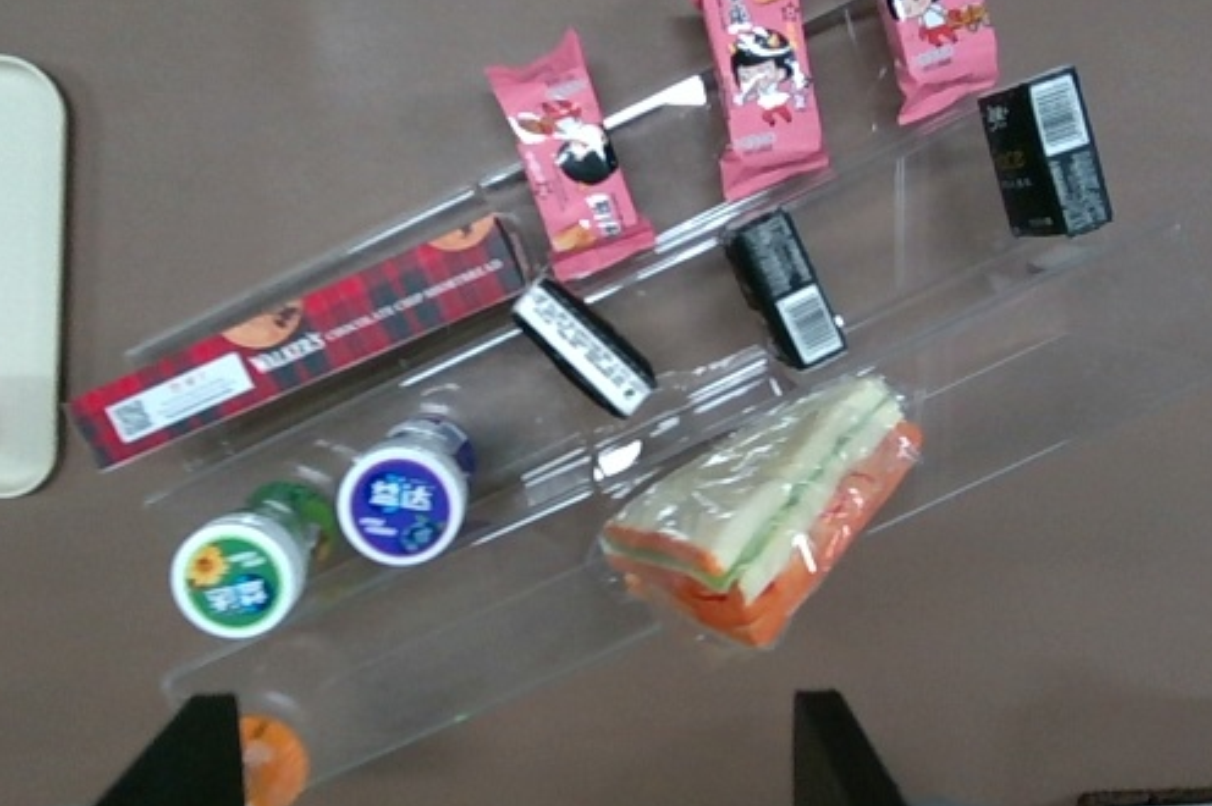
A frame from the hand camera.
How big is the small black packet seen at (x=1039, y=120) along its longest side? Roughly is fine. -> About 70 mm.
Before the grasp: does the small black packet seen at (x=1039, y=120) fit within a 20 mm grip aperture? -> No.
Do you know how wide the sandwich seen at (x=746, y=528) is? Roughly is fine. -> About 70 mm.
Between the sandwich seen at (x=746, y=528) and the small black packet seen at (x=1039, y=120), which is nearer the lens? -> The sandwich.
